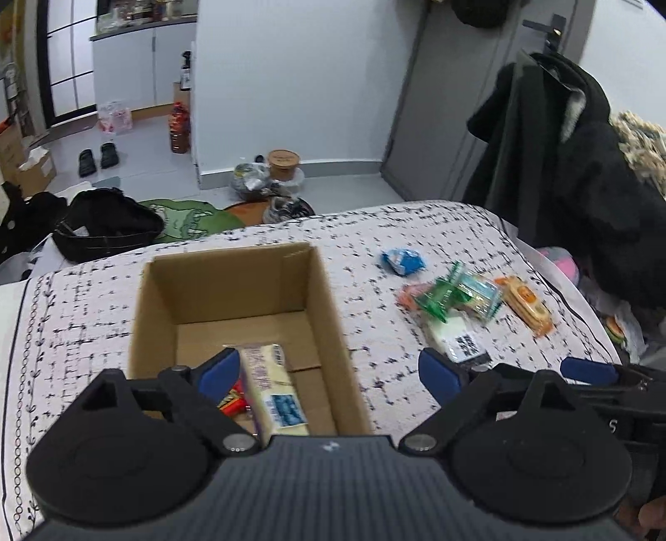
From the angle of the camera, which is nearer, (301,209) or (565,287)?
(565,287)

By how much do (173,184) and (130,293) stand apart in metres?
1.179

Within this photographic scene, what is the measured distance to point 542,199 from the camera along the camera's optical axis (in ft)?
1.384

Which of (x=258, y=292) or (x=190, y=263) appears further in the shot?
(x=258, y=292)

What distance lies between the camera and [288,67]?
1.057m

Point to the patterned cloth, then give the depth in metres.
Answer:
(374, 233), 0.450 metres

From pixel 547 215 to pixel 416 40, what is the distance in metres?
1.195

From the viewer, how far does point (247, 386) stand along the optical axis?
24.6 cm

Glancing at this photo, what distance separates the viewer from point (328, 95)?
1.212 m

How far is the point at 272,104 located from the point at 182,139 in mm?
612

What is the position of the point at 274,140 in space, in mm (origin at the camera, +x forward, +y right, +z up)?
(1297, -252, 626)

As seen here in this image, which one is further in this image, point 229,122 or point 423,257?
point 229,122

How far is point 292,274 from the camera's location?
0.297 m

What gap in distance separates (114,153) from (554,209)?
6.416 ft

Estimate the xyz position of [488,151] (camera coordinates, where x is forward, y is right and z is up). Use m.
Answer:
(0.637, 0.385, 0.308)

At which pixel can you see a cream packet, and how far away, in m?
(271,386), 0.241 m

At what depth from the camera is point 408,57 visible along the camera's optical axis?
1.155 meters

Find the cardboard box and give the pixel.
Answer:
(233, 316)

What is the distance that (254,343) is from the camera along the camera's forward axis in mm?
306

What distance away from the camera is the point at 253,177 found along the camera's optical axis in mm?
1178
